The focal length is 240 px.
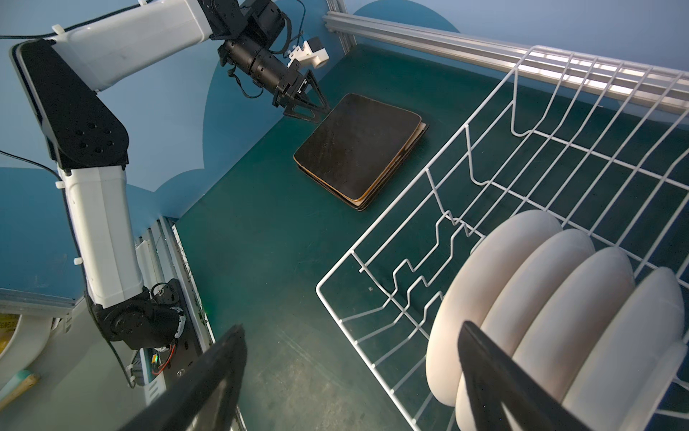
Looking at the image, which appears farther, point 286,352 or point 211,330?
point 211,330

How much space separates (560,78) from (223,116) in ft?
2.321

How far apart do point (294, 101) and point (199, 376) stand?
1.510ft

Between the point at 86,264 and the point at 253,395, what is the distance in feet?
0.970

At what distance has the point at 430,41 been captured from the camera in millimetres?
495

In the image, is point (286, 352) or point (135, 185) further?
point (135, 185)

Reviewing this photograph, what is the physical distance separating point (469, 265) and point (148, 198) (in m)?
0.762

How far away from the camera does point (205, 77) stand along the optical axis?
1.918ft

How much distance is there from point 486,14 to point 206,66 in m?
0.605

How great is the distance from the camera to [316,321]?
393 millimetres

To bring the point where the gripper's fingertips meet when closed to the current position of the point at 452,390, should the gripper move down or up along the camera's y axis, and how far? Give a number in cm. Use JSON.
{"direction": "down", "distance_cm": 8.9}

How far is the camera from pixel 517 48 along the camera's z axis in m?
0.396

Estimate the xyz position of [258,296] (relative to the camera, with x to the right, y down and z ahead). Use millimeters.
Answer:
(-165, 176, 452)

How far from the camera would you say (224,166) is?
70.9 centimetres

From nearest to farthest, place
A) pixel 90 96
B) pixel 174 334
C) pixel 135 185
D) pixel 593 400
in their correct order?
1. pixel 593 400
2. pixel 90 96
3. pixel 174 334
4. pixel 135 185

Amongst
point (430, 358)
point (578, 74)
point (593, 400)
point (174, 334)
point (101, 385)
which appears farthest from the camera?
point (101, 385)

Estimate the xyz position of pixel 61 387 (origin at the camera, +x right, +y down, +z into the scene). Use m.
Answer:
(-0.600, 0.378, 0.508)

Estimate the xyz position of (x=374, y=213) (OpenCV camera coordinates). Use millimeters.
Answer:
(53, 29, 447)

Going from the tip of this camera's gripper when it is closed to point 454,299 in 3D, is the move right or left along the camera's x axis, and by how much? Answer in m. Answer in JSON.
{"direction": "right", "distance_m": 0.083}

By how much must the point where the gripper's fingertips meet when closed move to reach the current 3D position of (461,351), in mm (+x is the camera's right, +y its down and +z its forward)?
(43, 2, -7)

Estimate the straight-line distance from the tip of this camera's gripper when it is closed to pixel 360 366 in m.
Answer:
0.304

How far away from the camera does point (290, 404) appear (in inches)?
13.80

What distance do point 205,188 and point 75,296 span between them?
1.323ft

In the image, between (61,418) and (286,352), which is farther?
(61,418)

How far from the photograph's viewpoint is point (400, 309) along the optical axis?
349 mm

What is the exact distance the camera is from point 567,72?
13.68 inches

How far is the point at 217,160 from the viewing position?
0.690 metres
